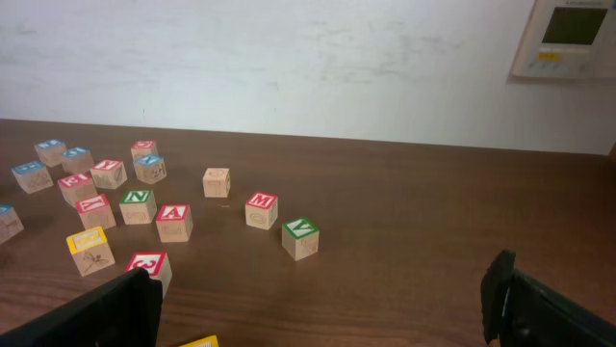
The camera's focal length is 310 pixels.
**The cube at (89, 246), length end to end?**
42mm

